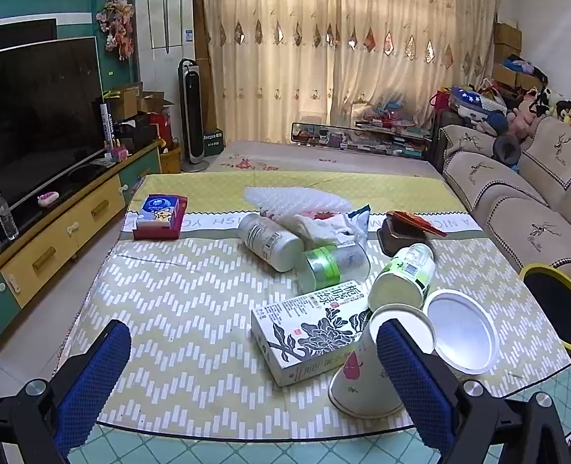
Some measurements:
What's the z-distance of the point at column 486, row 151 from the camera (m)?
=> Estimated at 1.835 m.
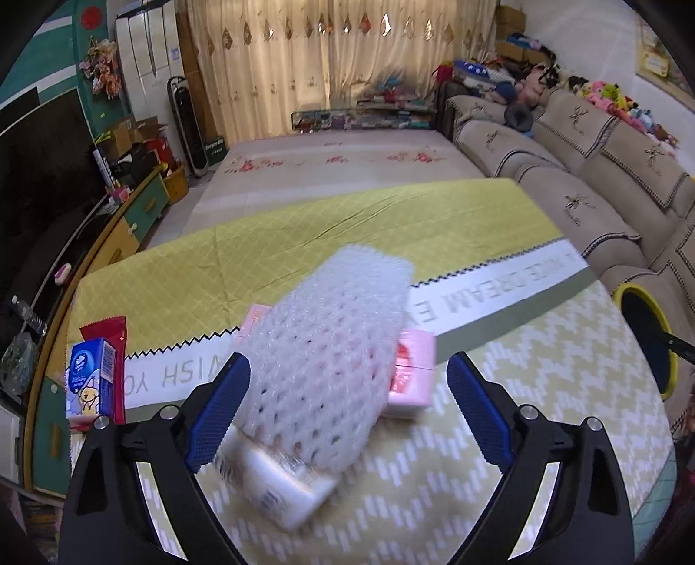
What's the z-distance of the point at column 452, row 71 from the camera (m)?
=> Estimated at 1.591 m.
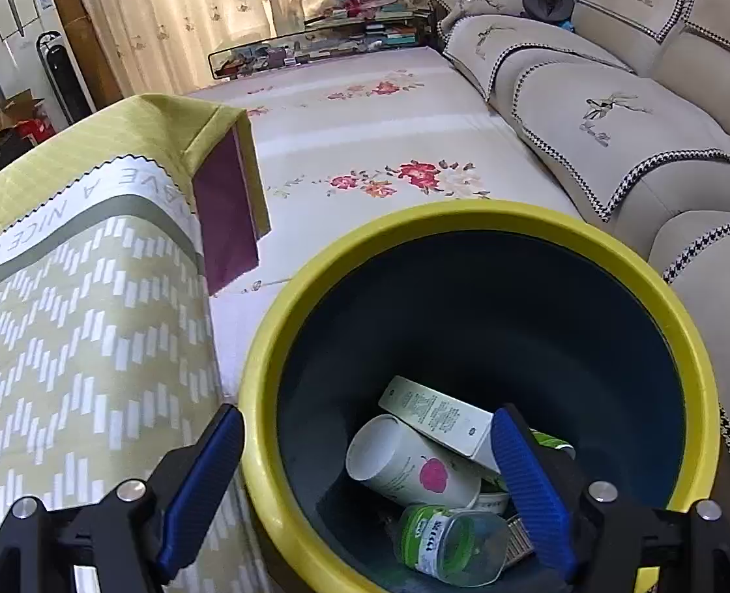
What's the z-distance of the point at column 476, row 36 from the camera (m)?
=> Estimated at 1.299 m.
